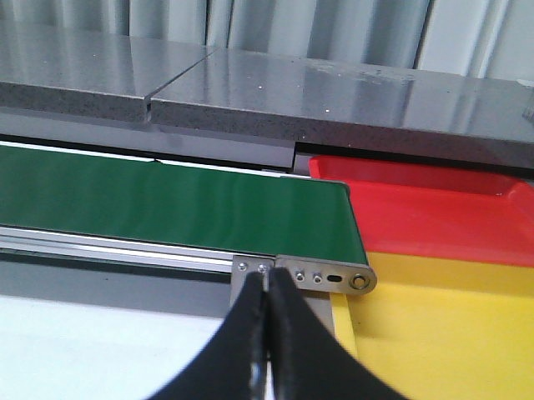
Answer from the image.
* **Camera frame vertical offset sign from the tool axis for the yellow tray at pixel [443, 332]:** down
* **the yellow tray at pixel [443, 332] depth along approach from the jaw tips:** 19.6cm
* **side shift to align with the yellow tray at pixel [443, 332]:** right 15.0cm
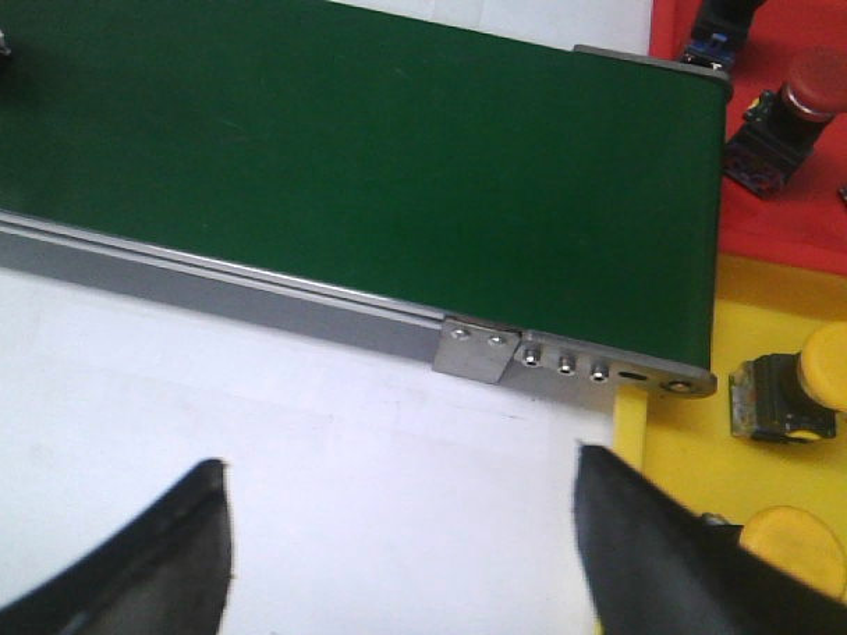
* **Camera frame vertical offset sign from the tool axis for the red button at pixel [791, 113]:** up
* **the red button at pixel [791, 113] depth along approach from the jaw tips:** 25.5cm
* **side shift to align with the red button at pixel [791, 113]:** right 18.8cm
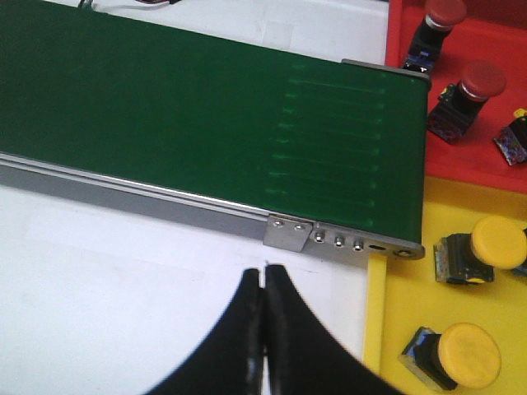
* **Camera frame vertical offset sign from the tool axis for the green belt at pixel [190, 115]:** up
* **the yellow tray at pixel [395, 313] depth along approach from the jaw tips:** 17.8cm
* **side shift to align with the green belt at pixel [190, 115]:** left 6.0cm
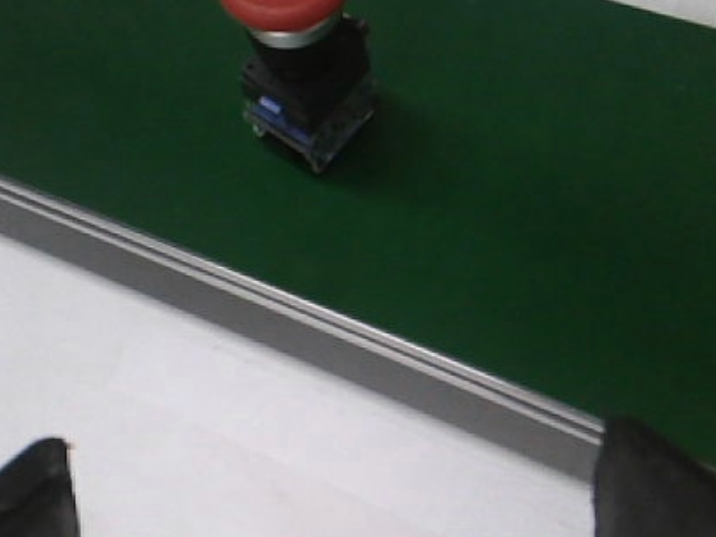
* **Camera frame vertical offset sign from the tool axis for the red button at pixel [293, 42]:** up
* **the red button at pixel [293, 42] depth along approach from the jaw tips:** 14.4cm
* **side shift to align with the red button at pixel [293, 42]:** left 1.3cm
